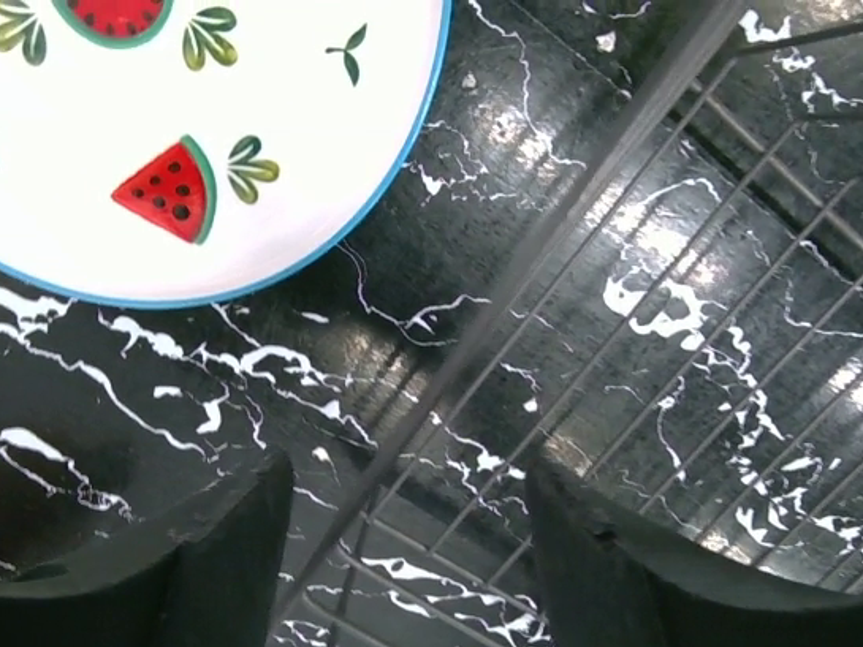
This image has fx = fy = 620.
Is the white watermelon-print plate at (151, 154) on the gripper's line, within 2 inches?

No.

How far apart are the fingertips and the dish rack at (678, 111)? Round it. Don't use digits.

Seven inches.

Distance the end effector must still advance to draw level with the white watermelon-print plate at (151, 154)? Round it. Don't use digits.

Five inches.

